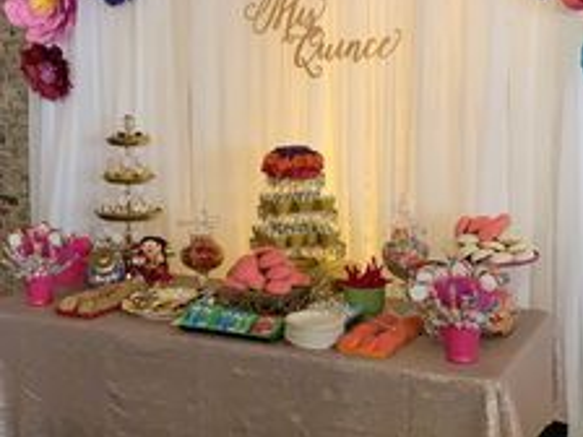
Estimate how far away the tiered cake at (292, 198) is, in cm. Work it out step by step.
Endpoints: (308, 145), (308, 264)
Actual size ≈ 34.6 cm
Size in the image = 264 − 145 = 119 px
Focal length ≈ 950 px
Distance from the camera = focal length × actual size / size in the image = 950 × 34.6 / 119 = 276.2 cm
